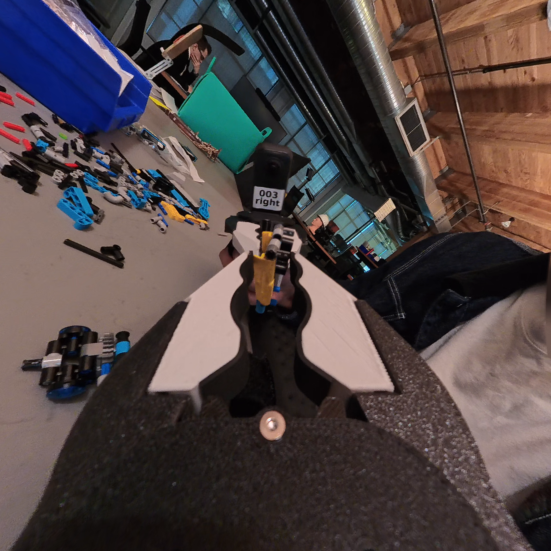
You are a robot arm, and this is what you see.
- Please give distance of the green bin at x=220, y=125 from the blue bin at x=65, y=68. Answer in m. Use a full sentence.
- Measured point to point, the green bin at x=220, y=125 and the blue bin at x=65, y=68 are 1.026 m apart.
- Please give distance of the grey table at x=74, y=298 from the spot at x=130, y=364. Answer in m. Use a full sentence.
- Measured point to point, the grey table at x=74, y=298 and the spot at x=130, y=364 are 0.150 m apart.
- Please give distance of the spot at x=221, y=121 from the spot at x=154, y=252. Answer in m. Use a full sentence.
- Measured point to point, the spot at x=221, y=121 and the spot at x=154, y=252 are 1.170 m apart.
- Please give distance of the spot at x=135, y=509 from the spot at x=495, y=324. Answer in m. Use a full sentence.
- Measured point to point, the spot at x=135, y=509 and the spot at x=495, y=324 are 0.420 m apart.
- Please give distance of the spot at x=467, y=433 from the spot at x=236, y=367. Answer in m. Use a full sentence.
- Measured point to point, the spot at x=467, y=433 and the spot at x=236, y=367 are 0.060 m apart.
- Does the camera see the grey table at x=74, y=298 at a greater distance than the spot at x=221, y=121? Write 1 for yes and 0 for no.
- 0
- Figure out whether the blue bin at x=65, y=68 or the spot at x=467, y=433 is nearer the camera. Use a full sentence.
- Of the blue bin at x=65, y=68 and the spot at x=467, y=433, the one nearer the lens is the spot at x=467, y=433.
